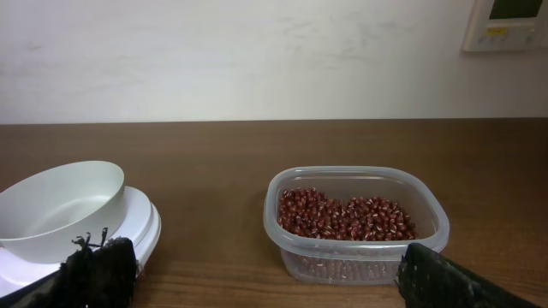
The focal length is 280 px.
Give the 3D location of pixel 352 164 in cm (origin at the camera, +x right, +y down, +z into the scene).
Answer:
(13.3, 1.9, 45.7)

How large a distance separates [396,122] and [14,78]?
33.16 inches

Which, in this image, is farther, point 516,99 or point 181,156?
point 516,99

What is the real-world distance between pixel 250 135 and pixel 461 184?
0.37m

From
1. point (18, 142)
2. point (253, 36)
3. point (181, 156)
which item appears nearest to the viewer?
point (181, 156)

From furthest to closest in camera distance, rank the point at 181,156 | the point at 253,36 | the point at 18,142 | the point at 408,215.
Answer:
the point at 18,142 > the point at 253,36 > the point at 181,156 > the point at 408,215

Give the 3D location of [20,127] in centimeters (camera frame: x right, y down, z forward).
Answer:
(-58.8, -6.0, 64.3)

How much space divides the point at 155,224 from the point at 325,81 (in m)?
0.43

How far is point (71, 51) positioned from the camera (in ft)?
1.89

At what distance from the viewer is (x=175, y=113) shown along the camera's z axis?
634 mm

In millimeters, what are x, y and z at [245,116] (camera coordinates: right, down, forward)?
(-60, -83, 630)

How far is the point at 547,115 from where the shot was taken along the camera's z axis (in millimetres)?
594

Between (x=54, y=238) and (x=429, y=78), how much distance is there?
0.65m

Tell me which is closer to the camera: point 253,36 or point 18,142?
point 253,36

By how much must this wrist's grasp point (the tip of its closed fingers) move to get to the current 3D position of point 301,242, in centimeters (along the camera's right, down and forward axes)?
(2.4, 3.7, 12.9)

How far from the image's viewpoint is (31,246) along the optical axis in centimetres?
22.4

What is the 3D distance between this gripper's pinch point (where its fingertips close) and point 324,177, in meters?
0.23

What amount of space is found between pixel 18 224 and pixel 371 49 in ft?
1.94

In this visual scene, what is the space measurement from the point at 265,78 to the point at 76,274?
550 mm

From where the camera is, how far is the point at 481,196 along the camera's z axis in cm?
37.6

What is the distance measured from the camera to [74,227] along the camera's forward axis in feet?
0.77

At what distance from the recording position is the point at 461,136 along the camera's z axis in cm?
53.3

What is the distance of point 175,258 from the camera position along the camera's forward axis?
0.30m

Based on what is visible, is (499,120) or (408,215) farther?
(499,120)

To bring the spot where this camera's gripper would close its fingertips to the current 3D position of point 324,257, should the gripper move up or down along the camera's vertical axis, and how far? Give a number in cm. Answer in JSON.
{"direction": "down", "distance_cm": 4.7}

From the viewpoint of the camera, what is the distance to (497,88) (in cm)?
57.0

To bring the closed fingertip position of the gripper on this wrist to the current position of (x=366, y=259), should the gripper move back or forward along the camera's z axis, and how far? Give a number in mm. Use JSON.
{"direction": "forward", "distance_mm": 120}
